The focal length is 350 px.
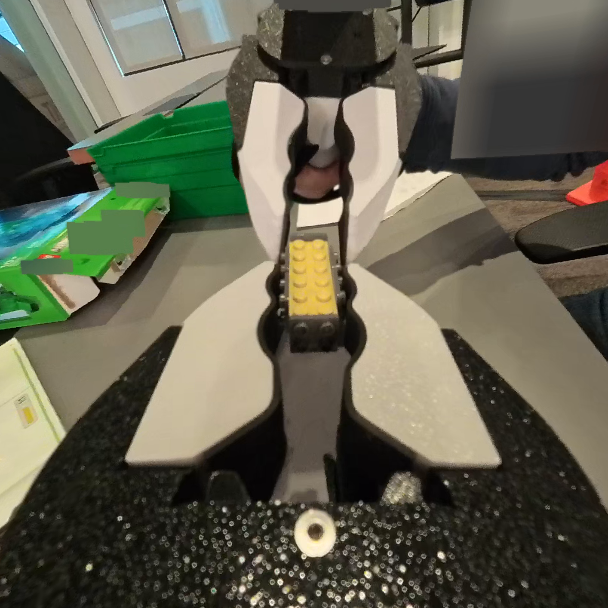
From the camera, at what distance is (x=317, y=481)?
21.6cm

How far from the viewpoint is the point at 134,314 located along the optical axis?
392mm

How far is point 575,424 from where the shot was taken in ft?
0.68

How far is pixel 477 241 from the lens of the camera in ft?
1.19

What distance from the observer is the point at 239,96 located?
0.17 m

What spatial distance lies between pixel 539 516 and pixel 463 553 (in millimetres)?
17

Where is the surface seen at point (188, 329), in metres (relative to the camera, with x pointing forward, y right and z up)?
(0.094, -0.031, -0.006)

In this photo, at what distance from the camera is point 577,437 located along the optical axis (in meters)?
0.20

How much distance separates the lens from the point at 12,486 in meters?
0.25

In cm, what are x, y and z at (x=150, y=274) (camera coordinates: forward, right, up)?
(45.3, -19.9, 4.0)

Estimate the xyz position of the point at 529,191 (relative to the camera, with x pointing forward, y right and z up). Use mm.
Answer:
(1713, 1148, 577)

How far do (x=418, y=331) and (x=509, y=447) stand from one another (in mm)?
35

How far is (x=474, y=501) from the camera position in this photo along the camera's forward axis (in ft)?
0.19

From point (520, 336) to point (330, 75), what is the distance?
0.23 meters

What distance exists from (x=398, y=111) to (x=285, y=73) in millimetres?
62

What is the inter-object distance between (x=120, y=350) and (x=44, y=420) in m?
0.08

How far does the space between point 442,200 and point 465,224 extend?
6.7 cm

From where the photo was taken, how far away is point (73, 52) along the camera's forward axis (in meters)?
3.30
